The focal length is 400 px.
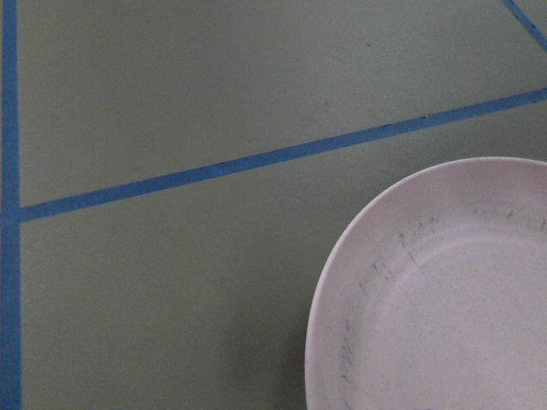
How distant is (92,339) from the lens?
201 mm

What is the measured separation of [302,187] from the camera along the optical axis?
0.248m

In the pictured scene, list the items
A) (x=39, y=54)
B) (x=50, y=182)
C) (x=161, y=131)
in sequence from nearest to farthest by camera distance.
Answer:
(x=50, y=182) < (x=161, y=131) < (x=39, y=54)

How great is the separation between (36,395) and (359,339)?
15.8cm

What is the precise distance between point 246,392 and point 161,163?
0.143 m

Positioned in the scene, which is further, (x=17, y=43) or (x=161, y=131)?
(x=17, y=43)

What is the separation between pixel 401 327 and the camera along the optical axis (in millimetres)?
204

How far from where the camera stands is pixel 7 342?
0.649 feet

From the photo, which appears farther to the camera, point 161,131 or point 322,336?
point 161,131

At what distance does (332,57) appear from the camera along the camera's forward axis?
0.990 feet

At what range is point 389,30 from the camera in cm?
31.9

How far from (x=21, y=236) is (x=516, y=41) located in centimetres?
38.3

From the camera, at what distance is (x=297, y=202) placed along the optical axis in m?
0.243

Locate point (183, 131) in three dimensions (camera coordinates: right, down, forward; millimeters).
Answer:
(-60, -50, 263)

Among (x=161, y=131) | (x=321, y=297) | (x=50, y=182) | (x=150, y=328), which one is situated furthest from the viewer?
(x=161, y=131)

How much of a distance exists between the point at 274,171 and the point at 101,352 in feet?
0.459

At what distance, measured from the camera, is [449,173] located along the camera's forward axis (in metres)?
0.221

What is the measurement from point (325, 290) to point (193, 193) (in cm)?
10.4

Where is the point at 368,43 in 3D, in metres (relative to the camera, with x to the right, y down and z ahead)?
(0.074, -0.129, 0.311)

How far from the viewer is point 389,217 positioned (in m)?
0.213

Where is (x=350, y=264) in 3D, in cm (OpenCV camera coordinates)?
(3.9, 2.9, 20.2)

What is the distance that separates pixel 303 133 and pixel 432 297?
0.130 metres

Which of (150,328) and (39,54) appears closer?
(150,328)
